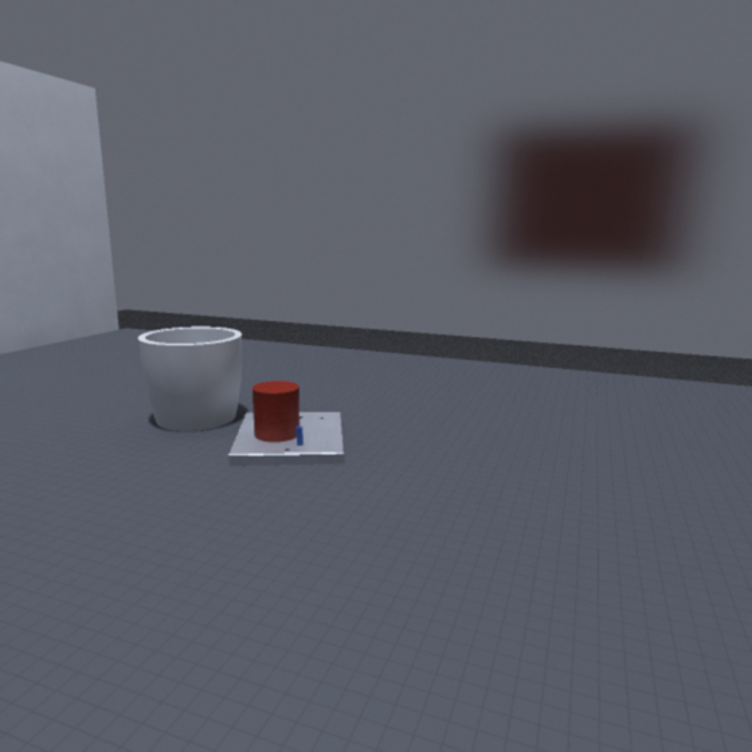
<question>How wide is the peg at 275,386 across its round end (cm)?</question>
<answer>3.5</answer>
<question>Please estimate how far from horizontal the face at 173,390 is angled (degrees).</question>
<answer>84</answer>
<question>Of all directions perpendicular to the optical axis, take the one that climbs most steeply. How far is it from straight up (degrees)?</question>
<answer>15</answer>
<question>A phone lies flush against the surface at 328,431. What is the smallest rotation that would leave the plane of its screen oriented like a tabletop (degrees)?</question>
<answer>0</answer>
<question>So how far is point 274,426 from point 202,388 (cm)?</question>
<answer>7.8</answer>
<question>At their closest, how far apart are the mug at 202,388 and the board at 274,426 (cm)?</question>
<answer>1.1</answer>
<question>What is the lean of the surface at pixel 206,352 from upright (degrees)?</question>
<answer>1</answer>
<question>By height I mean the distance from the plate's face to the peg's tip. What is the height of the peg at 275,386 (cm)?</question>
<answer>3.8</answer>
